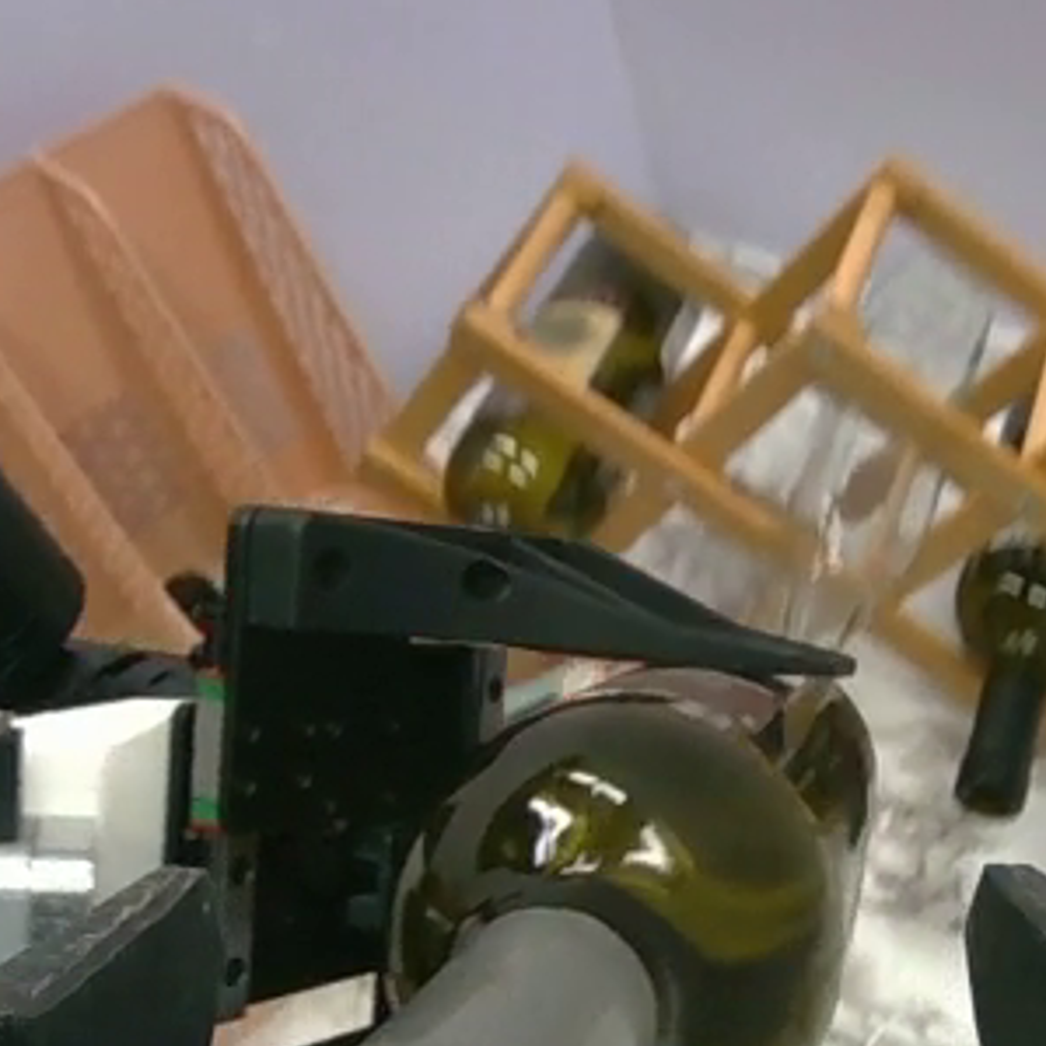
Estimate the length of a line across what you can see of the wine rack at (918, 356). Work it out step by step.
Physical size ≈ 22.2 cm
Edge pixels: (913, 169), (928, 676)
Apparent size = √((928 − 913)² + (676 − 169)²) = 507 px
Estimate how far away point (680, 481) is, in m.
0.66
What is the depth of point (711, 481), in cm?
65.8
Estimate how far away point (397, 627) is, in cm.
28.5
